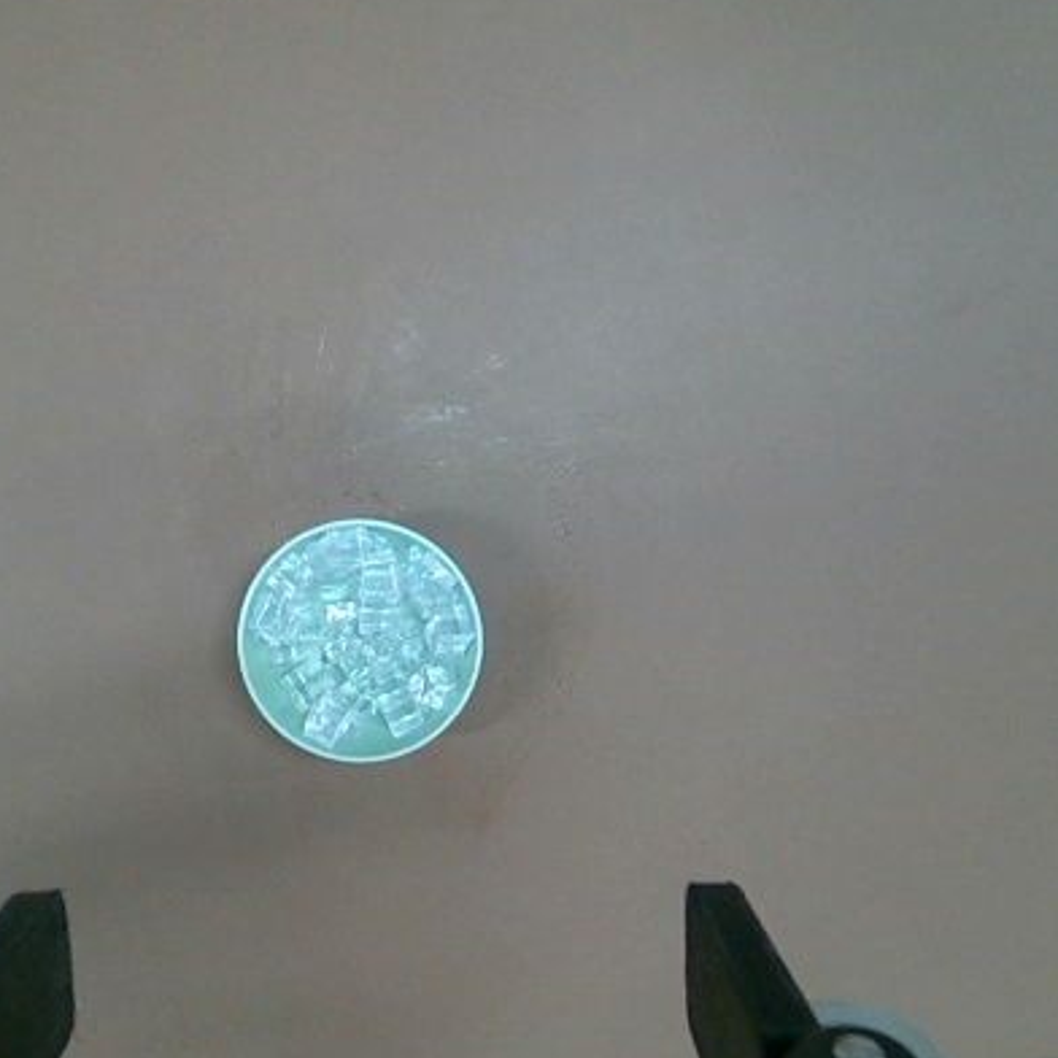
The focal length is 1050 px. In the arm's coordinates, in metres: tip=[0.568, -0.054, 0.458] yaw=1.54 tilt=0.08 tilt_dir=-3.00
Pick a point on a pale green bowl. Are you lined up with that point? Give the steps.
Pale green bowl: at (373, 743)
Going straight down, the gripper lands at: (433, 608)
Offset right in the picture ≈ -0.034 m
Offset up in the picture ≈ -0.075 m
Picture right, in the arm's axes = (cos(yaw), sin(yaw)) = (cos(1.54), sin(1.54)) = (0.031, 1.000)
Picture up, in the arm's axes = (-sin(yaw), cos(yaw)) = (-1.000, 0.031)
Move = offset right × picture right + offset up × picture up = -0.034 × (0.031, 1.000) + (-0.075) × (-1.000, 0.031) = (0.074, -0.036) m
Goal = tip + move = (0.568, -0.054) + (0.074, -0.036) = (0.642, -0.090) m
Distance to move = √(0.074² + (-0.036)²) = 0.082 m
Lined up (within 0.02 m)? 0.082 ≥ 0.02, so no
